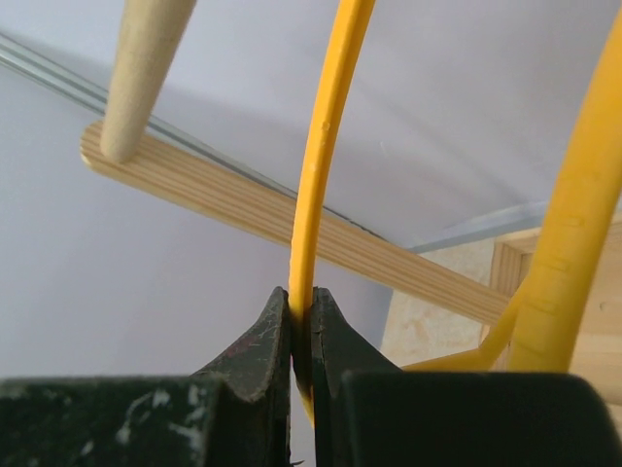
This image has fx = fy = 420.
what is the distance from camera to the spot at <53, 78> minus the distance to the spot at <444, 292>
Around 147 mm deeper.
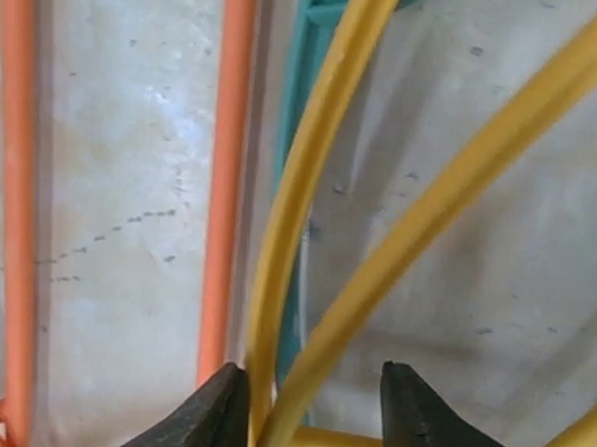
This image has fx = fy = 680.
what is the distance from camera to the spot at <44, 214> minus the distance to the spot at <409, 196>
Around 31 mm deeper.
